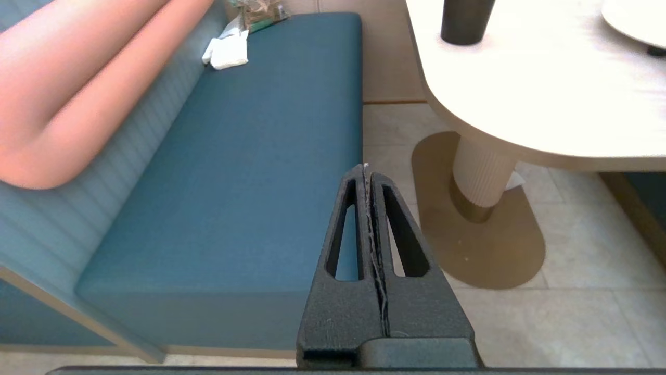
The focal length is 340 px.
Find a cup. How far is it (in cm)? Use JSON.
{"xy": [465, 21], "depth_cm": 46.0}
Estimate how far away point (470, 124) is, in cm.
36.4
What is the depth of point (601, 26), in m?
0.49
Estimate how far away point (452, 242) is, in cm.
108.0
